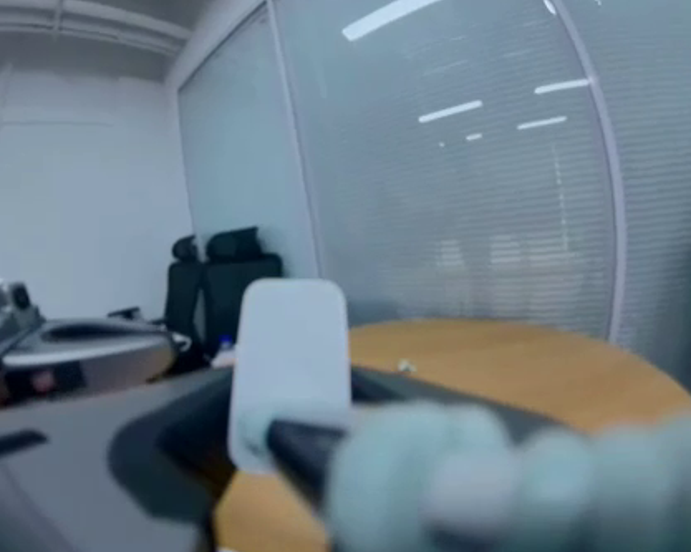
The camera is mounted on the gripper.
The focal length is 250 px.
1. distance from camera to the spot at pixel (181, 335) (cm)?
around 139.0 cm
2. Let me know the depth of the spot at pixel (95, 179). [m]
around 1.093 m
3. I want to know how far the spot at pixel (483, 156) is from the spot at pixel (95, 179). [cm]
around 218.8 cm
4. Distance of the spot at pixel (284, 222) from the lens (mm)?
around 1137 mm
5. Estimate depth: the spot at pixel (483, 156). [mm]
around 679 mm
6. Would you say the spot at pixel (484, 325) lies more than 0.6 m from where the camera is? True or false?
true
